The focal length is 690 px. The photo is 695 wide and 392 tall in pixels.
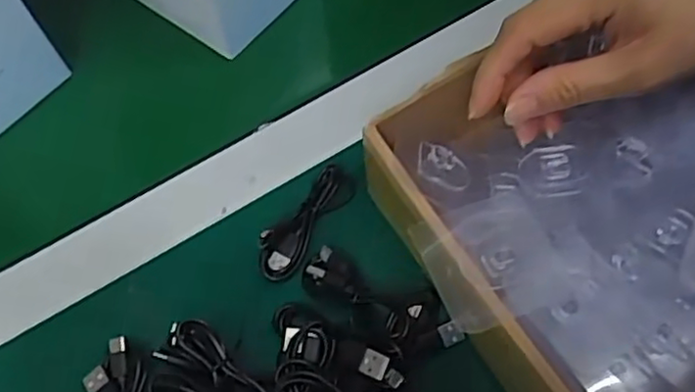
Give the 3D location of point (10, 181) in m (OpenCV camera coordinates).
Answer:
(-0.321, -0.014, 0.659)

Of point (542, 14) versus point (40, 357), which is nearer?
point (542, 14)

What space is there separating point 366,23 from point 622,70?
460mm

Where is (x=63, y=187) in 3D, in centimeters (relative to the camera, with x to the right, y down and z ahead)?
(-28.2, -0.8, 68.6)

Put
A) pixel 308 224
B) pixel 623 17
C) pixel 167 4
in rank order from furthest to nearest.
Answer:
pixel 167 4 > pixel 308 224 > pixel 623 17

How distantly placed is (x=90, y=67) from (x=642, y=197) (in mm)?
469

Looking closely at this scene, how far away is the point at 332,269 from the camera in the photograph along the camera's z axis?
0.374 meters

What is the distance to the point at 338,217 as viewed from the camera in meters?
0.402

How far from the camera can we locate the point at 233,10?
43.8cm

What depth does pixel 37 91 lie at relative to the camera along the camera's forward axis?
44.8 cm

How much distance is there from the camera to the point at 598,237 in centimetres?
33.4

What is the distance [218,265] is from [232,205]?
0.037 m

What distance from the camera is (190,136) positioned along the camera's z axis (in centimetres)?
68.4

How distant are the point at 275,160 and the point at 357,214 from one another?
6.7 centimetres

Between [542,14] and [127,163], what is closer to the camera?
[542,14]

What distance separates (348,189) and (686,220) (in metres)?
0.182

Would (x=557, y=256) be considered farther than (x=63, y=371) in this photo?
No

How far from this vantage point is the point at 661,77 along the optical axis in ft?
1.008

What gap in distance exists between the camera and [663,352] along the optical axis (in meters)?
0.302

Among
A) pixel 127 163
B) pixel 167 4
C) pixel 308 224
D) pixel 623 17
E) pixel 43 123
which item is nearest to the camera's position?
pixel 623 17

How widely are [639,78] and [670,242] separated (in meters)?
0.081

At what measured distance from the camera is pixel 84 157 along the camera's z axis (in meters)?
0.668

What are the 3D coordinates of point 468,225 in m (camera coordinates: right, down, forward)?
(0.056, 0.014, 0.319)
